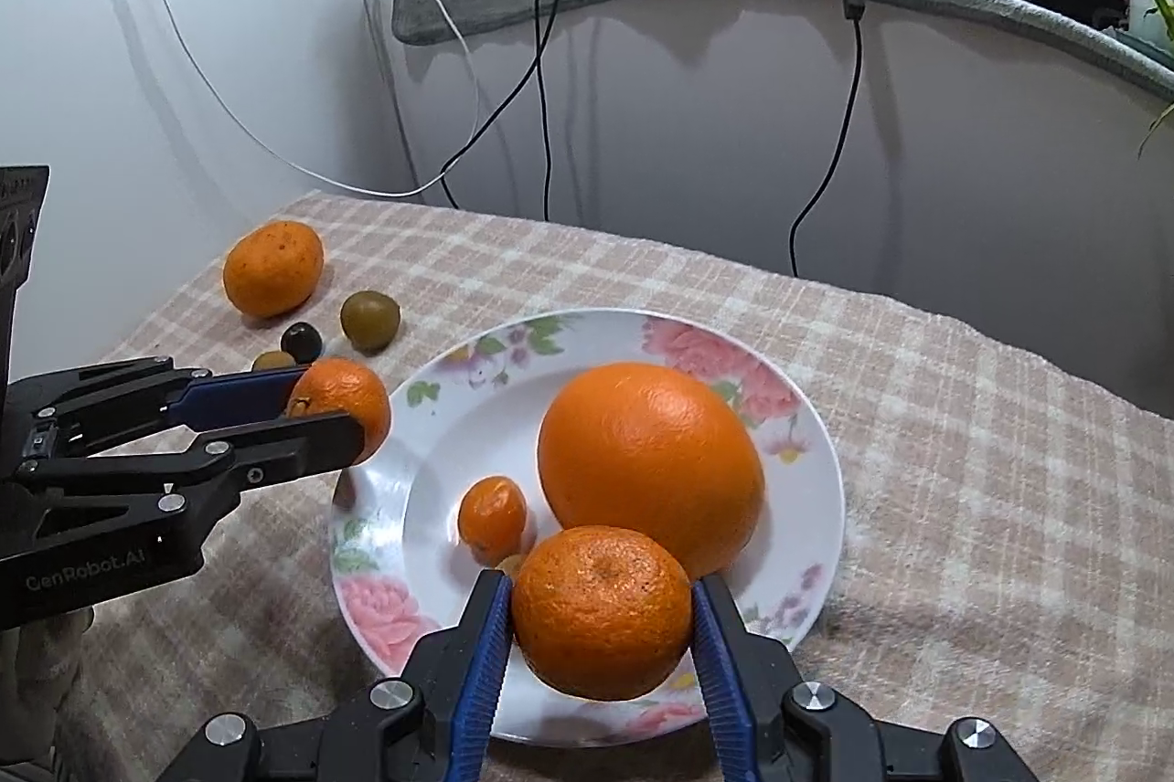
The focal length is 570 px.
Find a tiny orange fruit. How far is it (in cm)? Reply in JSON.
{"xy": [491, 517], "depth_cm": 19.1}
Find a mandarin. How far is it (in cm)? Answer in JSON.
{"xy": [603, 615], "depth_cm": 10.4}
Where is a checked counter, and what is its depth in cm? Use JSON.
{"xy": [1003, 453], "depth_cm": 21.3}
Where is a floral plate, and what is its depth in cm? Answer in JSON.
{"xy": [811, 453], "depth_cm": 18.8}
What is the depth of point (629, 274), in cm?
31.9
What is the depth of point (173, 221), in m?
0.374
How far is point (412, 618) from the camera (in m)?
0.169
